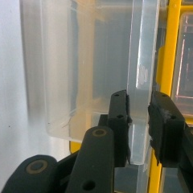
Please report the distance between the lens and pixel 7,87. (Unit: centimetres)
14.0
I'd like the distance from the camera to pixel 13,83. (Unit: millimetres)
144
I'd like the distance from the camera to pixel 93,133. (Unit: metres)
0.071
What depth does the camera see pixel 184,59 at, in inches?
7.0
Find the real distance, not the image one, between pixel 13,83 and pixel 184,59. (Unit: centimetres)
16.6
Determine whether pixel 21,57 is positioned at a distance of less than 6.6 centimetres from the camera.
no
